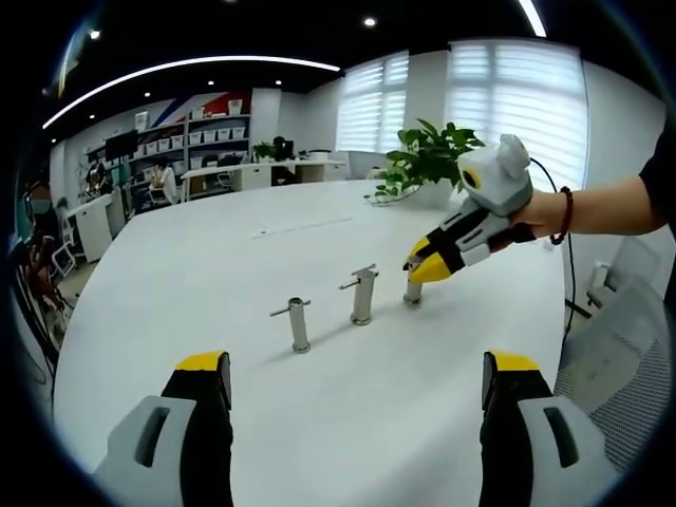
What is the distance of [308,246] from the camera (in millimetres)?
436

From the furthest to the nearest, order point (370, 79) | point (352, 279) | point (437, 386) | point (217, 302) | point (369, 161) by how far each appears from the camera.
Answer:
1. point (370, 79)
2. point (369, 161)
3. point (352, 279)
4. point (217, 302)
5. point (437, 386)

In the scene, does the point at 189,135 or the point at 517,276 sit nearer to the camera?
the point at 517,276

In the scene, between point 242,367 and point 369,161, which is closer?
point 242,367

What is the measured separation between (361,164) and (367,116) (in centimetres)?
238.7

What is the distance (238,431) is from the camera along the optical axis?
0.398ft

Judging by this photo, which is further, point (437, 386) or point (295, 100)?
point (295, 100)

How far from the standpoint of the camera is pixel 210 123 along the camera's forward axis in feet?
11.513

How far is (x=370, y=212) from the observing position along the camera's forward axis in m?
0.687

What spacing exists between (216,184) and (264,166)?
1978mm

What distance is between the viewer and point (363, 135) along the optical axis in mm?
3531

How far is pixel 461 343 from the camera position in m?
0.229

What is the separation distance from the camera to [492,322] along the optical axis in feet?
0.853

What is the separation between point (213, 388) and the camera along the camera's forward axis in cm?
6.5

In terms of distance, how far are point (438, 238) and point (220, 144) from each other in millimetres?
5273

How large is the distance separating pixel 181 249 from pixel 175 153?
4.961 m

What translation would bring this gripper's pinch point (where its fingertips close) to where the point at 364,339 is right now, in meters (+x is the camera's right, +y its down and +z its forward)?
(0.011, 0.032, 0.119)

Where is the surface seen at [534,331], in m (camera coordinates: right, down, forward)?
(0.272, 0.109, 0.235)

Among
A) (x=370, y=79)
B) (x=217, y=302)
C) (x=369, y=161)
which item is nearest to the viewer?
(x=217, y=302)

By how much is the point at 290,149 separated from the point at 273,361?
3878mm

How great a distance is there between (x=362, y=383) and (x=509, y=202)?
0.228 meters

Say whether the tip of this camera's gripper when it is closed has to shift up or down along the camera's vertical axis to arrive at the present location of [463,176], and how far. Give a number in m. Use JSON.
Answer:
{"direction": "up", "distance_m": 0.151}

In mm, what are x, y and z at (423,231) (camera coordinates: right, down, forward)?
(189, -68, 571)

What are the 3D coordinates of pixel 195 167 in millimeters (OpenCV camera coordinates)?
(-3389, -1962, 3709)

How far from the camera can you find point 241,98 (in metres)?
3.793

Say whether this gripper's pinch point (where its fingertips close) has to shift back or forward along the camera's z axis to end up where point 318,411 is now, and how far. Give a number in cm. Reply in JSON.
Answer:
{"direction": "forward", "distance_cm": 3.8}

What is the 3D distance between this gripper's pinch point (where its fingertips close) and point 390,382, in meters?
0.097
